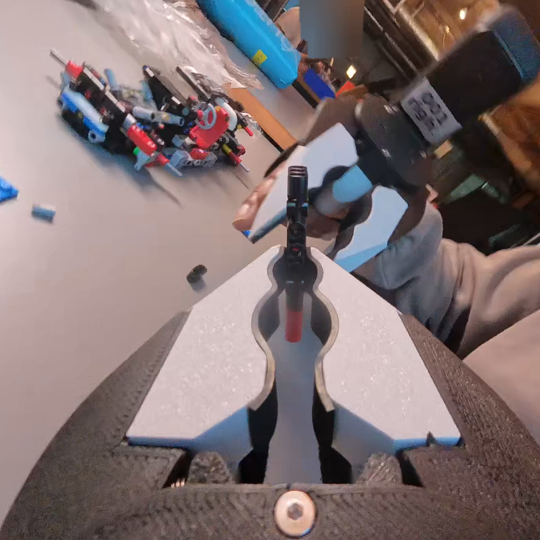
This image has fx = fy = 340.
Can you measure point x=212, y=449 to point x=507, y=219 in meters?
1.379 meters

Distance from point x=164, y=246 to point x=43, y=98 in meters?
0.143 meters

camera to point x=212, y=449 distance pls
I need it in meters.
0.064 meters

Give an estimate of the distance between point x=185, y=108 and point x=359, y=161. I need it in meters.
0.169 meters

What's the front-to-back distance from point x=43, y=98 to point x=507, y=219, relative to the camera in meters?
0.862 meters

